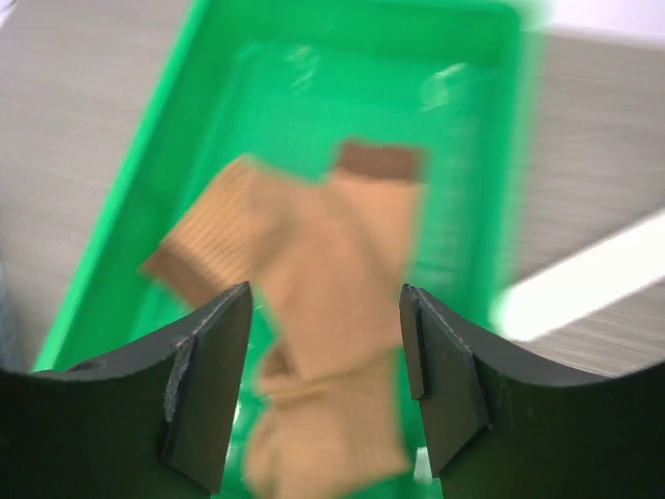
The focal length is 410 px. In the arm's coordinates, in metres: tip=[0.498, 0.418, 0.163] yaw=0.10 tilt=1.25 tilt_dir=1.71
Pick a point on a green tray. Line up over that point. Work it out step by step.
Green tray: pixel (268, 78)
Where the gripper would land: (348, 341)
Gap right in the image ~ -0.070 m
Gap up in the image ~ 0.226 m
Image right, in the arm's axes = (cos(yaw), sin(yaw)) = (cos(0.10), sin(0.10)) = (0.995, 0.100)
Image up, in the arm's axes = (-sin(yaw), cos(yaw)) = (-0.100, 0.995)
Move = gap right * image right + gap up * image up = -0.070 * (0.995, 0.100) + 0.226 * (-0.100, 0.995) = (-0.092, 0.218) m
New position = tip + move = (0.498, 0.418) + (-0.092, 0.218) = (0.406, 0.636) m
Distance to move = sqrt((-0.092)**2 + 0.218**2) = 0.237 m
Lined up before moving (within 0.02 m)? 0.237 >= 0.02, so no
